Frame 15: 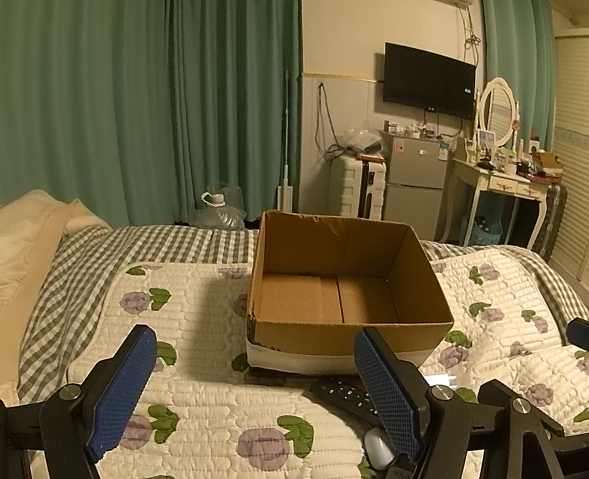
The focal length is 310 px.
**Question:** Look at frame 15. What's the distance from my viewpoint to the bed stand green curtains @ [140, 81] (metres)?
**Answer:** 1.44m

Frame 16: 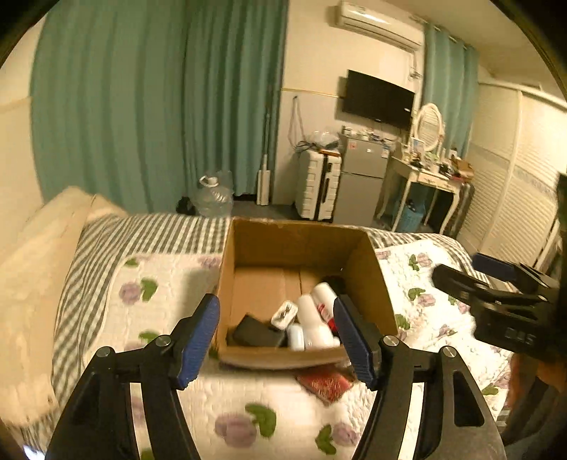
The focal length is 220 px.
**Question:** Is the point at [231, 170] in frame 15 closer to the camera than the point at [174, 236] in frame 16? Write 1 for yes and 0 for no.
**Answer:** 0

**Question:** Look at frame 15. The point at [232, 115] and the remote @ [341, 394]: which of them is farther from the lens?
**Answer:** the point at [232, 115]

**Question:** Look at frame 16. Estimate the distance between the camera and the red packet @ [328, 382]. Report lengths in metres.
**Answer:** 0.25m

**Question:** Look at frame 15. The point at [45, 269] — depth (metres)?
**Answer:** 0.42m

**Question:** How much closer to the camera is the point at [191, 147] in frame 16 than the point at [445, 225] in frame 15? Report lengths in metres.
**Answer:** 0.33m

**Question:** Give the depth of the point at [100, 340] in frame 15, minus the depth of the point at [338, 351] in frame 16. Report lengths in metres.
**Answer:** 0.11m

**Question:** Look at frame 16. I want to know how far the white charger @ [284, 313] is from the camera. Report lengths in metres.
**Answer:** 0.28m

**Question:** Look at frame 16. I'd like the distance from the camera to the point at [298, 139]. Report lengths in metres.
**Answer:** 1.87m

